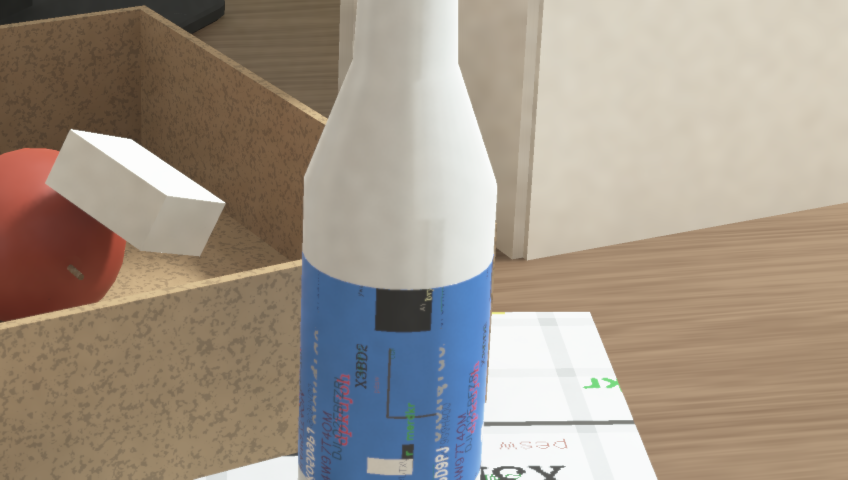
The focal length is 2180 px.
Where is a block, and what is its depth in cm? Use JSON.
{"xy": [135, 193], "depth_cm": 81.0}
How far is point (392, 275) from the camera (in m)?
0.66
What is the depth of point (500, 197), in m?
0.97
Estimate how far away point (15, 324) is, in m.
0.72
